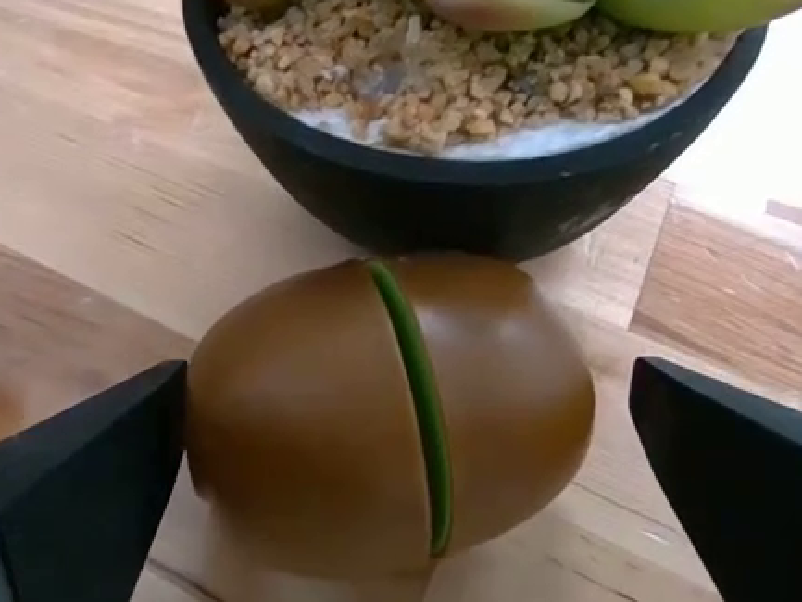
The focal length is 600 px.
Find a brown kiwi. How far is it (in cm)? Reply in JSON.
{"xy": [388, 432], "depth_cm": 7.9}
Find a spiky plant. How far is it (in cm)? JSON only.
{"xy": [471, 104], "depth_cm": 8.5}
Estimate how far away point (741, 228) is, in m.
0.144
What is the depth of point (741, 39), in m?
0.092
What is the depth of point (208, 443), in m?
0.085
